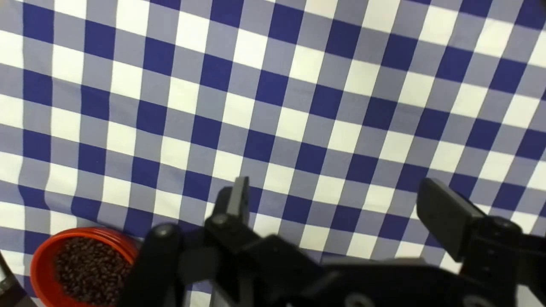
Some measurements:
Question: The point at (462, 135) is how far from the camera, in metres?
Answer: 0.469 m

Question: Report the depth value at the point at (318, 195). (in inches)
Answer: 19.4 in

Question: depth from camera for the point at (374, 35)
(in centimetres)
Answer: 42.8 cm

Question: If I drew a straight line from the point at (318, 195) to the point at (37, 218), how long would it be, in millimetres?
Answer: 449 mm

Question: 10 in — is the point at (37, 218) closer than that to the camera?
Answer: no

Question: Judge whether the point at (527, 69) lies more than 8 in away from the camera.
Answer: yes

